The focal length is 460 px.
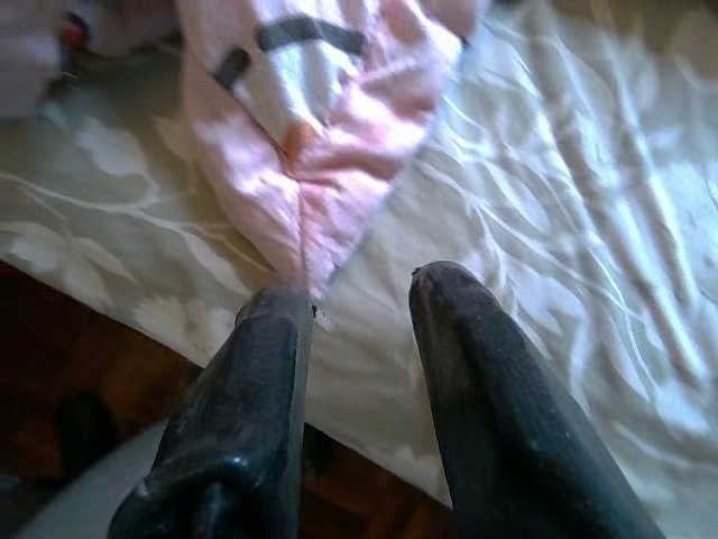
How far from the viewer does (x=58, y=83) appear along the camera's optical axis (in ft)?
0.76

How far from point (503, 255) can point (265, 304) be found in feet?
0.61

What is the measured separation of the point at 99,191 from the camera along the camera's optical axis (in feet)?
0.82

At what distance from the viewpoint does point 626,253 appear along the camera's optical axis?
23.5 cm

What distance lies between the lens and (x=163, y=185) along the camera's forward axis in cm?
24.3

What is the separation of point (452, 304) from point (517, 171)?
0.18 meters

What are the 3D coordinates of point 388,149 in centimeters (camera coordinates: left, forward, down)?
(-1.8, 22.2, -5.8)

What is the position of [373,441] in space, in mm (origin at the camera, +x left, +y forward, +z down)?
(-12, 268, 104)

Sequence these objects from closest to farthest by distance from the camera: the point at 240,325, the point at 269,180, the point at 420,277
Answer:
1. the point at 240,325
2. the point at 420,277
3. the point at 269,180

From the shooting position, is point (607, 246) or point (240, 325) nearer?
point (240, 325)

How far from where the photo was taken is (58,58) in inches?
7.95

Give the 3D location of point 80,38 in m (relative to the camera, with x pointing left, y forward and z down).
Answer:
(0.125, 0.206, -0.106)

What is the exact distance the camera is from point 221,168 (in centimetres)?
22.1

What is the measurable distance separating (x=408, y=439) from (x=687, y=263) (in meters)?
0.18

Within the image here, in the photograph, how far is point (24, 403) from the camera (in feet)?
2.65

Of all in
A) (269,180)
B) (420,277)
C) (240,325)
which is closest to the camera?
(240,325)

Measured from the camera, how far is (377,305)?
0.24m

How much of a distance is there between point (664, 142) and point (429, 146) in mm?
131

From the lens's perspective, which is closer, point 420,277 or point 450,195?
point 420,277

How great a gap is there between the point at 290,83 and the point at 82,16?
0.10 meters

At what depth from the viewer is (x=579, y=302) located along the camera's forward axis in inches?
9.25

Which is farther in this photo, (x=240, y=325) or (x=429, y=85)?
(x=429, y=85)

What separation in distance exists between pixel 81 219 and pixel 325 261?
0.15 m
